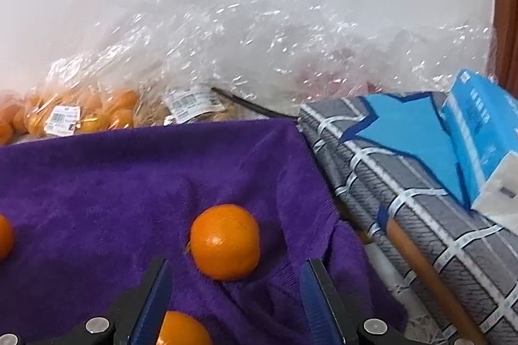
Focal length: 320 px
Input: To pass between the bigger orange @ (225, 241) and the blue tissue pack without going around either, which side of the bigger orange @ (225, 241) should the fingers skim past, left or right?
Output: Right.
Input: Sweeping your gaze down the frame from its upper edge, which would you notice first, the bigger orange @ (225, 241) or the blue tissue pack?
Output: The blue tissue pack.
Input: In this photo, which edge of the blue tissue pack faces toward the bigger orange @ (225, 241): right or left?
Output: Left.
